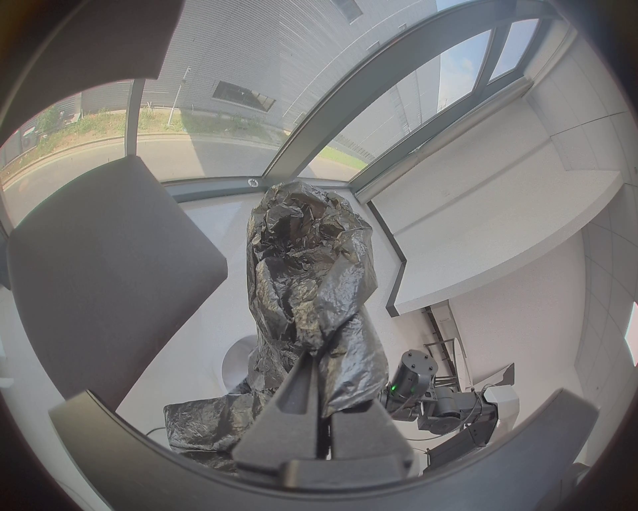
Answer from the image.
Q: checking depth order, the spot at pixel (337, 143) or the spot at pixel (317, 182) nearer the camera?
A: the spot at pixel (337, 143)
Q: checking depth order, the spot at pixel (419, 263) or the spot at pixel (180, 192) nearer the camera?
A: the spot at pixel (180, 192)
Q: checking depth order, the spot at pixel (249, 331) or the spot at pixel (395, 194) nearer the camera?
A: the spot at pixel (249, 331)
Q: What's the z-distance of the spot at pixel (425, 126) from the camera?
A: 144 centimeters
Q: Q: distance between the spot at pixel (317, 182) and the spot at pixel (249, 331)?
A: 141 centimeters
